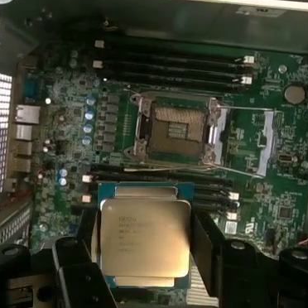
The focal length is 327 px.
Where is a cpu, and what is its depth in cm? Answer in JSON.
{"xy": [146, 235], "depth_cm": 13.5}
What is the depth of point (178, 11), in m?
0.237
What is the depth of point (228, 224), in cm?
34.0
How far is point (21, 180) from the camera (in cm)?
33.7
